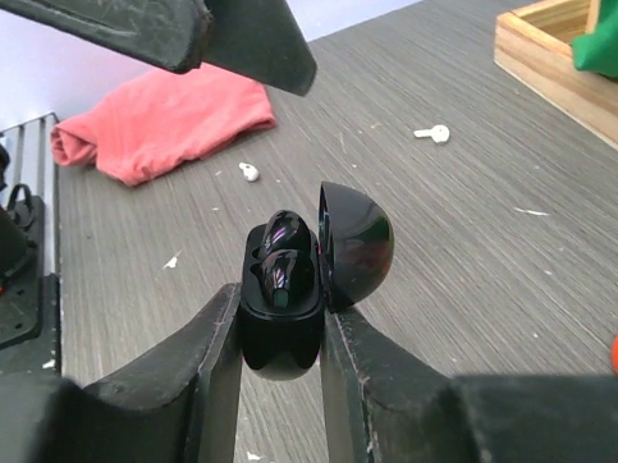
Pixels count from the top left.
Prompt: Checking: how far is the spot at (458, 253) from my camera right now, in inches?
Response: approximately 14.7in

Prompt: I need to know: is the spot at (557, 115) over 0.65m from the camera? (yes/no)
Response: no

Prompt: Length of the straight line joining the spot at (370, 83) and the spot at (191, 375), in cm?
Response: approximately 53.9cm

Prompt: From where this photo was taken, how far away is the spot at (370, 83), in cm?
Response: approximately 57.7cm

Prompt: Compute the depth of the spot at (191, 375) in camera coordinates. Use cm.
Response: approximately 8.1cm

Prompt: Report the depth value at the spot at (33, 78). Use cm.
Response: approximately 65.4cm

